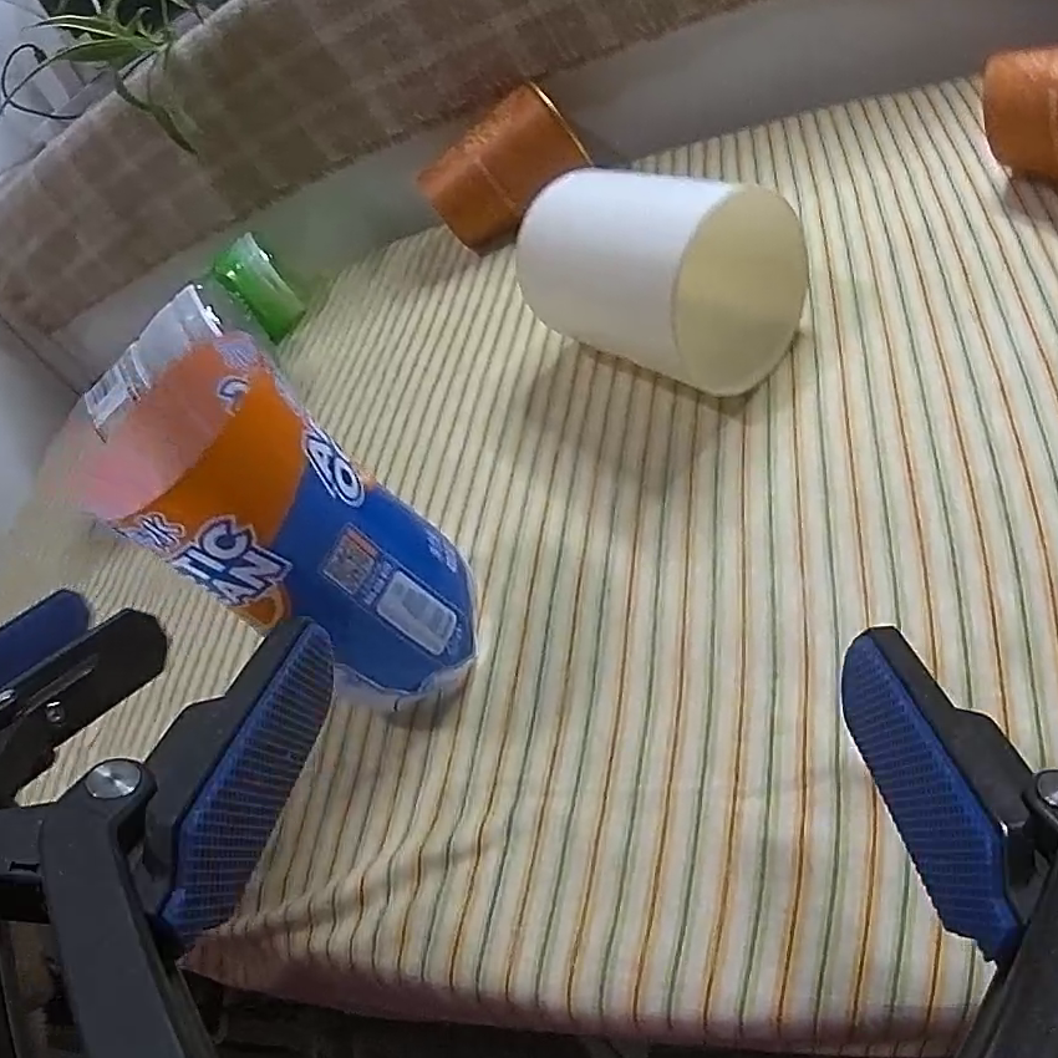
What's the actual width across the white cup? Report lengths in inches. 2.6
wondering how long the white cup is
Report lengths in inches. 4.3
